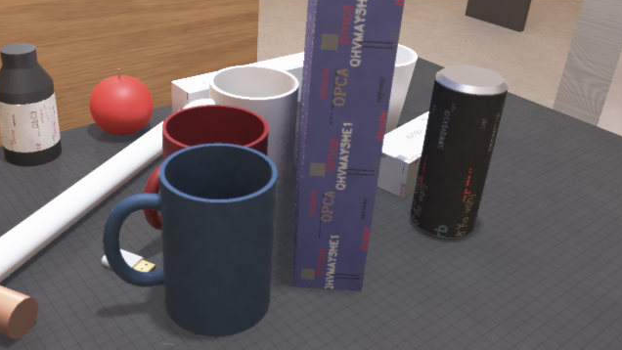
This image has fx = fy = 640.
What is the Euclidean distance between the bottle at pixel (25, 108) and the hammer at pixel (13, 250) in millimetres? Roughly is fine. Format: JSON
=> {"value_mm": 164}
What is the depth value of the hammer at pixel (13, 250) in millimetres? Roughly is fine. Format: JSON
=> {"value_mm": 437}
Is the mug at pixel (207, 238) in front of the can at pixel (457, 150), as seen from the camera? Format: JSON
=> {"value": true}
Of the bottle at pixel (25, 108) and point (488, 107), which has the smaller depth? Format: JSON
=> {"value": "point (488, 107)"}
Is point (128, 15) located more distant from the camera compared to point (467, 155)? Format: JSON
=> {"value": true}
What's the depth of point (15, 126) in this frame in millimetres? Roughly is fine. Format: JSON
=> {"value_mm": 555}
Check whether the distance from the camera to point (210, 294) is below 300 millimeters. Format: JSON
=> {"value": false}
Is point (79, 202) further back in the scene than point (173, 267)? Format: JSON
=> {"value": true}
